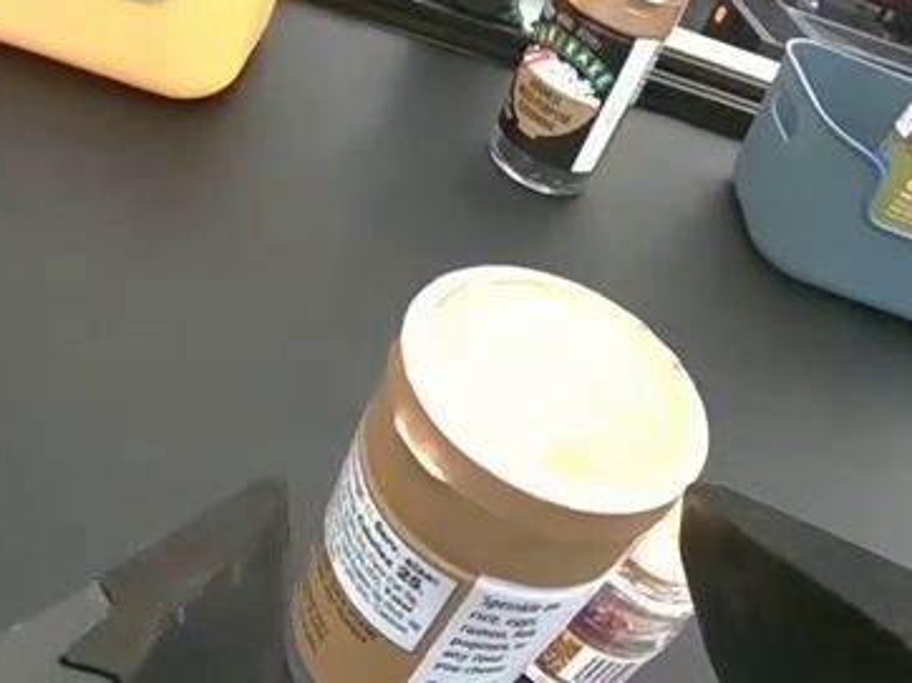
Moving straight at a fixed speed, which of the tan-lidded jar seen at (512, 510) or the tiny pinkish-lidded jar seen at (615, 628) would take the camera more seconds to touch? Format: JSON
=> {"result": "the tiny pinkish-lidded jar"}
For the tiny pinkish-lidded jar seen at (615, 628) to be deleted by the crop, which half of the frame should be trimmed off, right or left? Format: JSON
=> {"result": "right"}
Where, left or right, would the tiny pinkish-lidded jar seen at (615, 628) be in a left-right mirrored copy of the picture? Format: JSON
=> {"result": "left"}
If both were the same real size, which would look smaller in the photo: the tiny pinkish-lidded jar seen at (615, 628) or the tan-lidded jar seen at (512, 510)? Format: JSON
=> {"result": "the tiny pinkish-lidded jar"}
